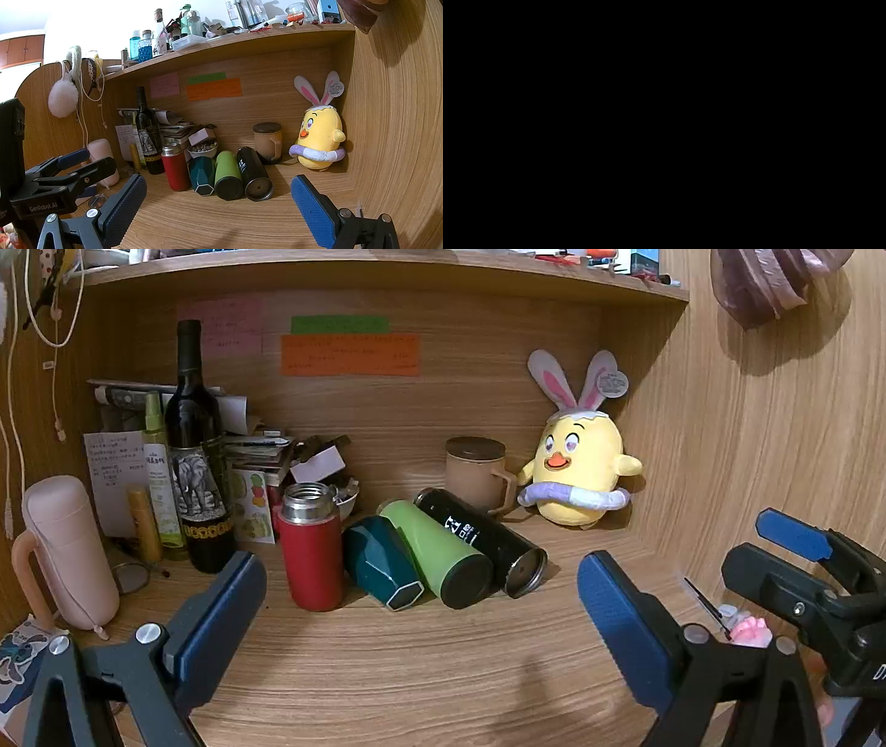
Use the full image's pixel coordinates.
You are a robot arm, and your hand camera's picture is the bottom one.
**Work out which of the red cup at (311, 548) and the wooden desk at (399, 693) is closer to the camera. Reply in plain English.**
The wooden desk is in front.

